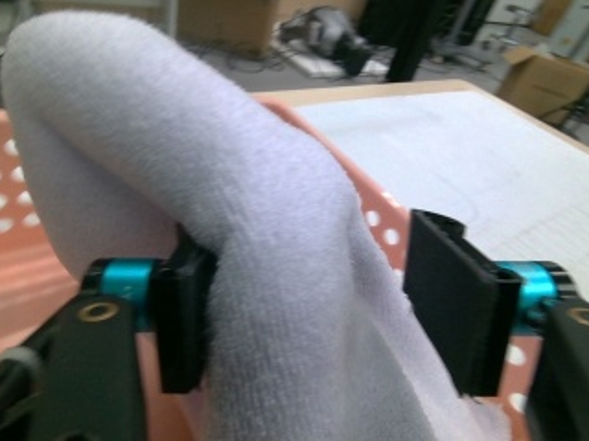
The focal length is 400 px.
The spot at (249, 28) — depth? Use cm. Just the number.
223.6
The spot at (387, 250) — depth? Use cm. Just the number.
21.8
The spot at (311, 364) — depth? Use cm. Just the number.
7.2
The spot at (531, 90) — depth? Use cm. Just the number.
264.5
